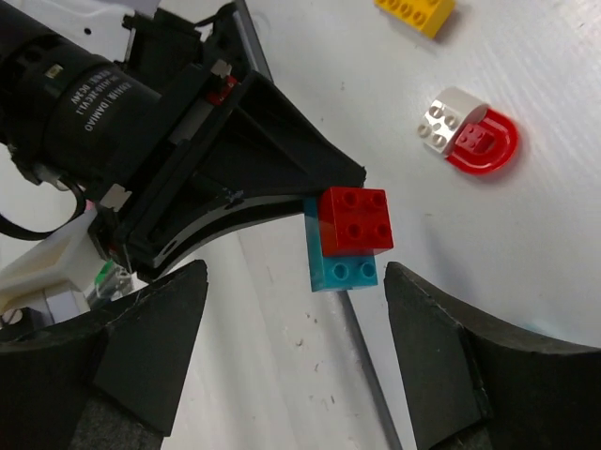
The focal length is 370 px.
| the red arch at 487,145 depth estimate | 269 mm. |
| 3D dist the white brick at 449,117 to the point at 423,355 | 227 mm. |
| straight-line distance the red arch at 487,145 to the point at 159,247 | 238 mm. |
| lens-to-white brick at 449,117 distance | 279 mm. |
